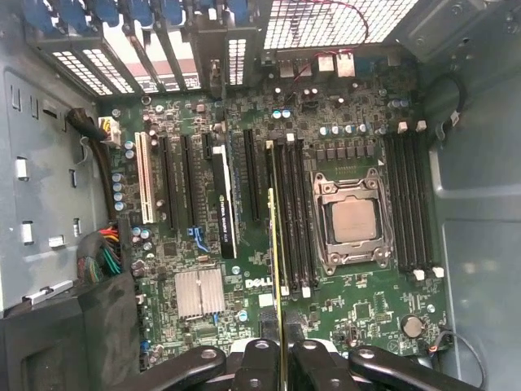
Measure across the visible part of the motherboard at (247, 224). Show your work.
Physical size ≈ 29.7 cm
Endpoints: (132, 239), (428, 202)
Size in pixels = sqrt((428 - 132)^2 + (239 - 202)^2) = 298 px
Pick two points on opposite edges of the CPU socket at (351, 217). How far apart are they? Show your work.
Physical size ≈ 8.3 cm
Endpoints: (347, 180), (357, 262)
Size in pixels = sqrt((357 - 347)^2 + (262 - 180)^2) = 83 px
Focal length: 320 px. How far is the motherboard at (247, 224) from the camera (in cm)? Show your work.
Depth = focal length * physical size / size in pixels = 320 * 29.7 / 298 = 31.9 cm
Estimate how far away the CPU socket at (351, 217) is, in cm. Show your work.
Depth = focal length * physical size / size in pixels = 320 * 8.3 / 83 = 32.0 cm
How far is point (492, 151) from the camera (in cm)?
26.1
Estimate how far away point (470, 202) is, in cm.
28.8
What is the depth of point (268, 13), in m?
0.23
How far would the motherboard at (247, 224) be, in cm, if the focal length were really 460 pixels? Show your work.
Depth = focal length * physical size / size in pixels = 460 * 29.7 / 298 = 45.8 cm
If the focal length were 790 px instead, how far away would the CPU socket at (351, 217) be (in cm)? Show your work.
Depth = focal length * physical size / size in pixels = 790 * 8.3 / 83 = 79.0 cm
